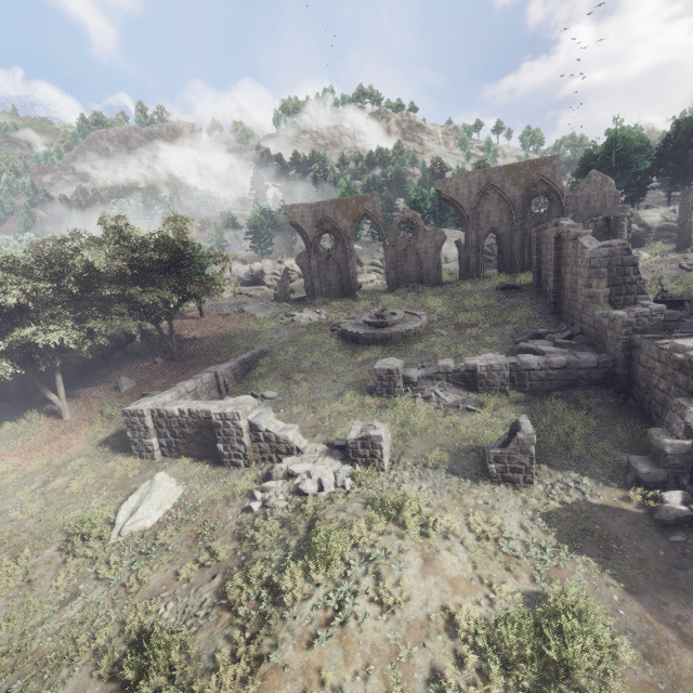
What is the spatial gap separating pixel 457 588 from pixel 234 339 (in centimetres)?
2396

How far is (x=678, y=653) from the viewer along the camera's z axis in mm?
6746

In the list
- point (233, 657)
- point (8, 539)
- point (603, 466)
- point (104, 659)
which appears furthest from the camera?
point (8, 539)

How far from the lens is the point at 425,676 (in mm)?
6625

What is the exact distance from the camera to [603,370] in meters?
14.2

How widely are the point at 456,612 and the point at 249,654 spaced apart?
4437 millimetres

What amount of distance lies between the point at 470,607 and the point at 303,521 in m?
4.70

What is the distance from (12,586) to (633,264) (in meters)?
26.6

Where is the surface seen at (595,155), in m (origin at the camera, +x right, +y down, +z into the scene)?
(35.07, -26.97, 48.91)

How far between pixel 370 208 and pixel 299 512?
3011 cm

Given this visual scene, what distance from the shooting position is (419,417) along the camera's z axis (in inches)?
559

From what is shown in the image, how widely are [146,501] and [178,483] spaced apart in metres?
1.49

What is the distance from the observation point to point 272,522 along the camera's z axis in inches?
411

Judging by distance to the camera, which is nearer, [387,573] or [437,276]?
[387,573]

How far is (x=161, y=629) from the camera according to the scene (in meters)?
8.14

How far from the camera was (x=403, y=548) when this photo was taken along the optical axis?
8.92 metres

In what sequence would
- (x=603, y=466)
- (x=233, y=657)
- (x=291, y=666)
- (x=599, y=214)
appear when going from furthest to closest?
(x=599, y=214) > (x=603, y=466) > (x=233, y=657) > (x=291, y=666)

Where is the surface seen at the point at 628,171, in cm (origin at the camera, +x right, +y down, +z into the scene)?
(3447, -2137, 4234)

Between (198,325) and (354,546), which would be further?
(198,325)

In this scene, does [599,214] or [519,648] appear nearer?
[519,648]

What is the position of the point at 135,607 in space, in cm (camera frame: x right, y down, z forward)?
(-555, 689, 913)

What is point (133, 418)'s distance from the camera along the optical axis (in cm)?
1484

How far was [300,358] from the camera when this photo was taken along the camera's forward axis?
74.8 ft
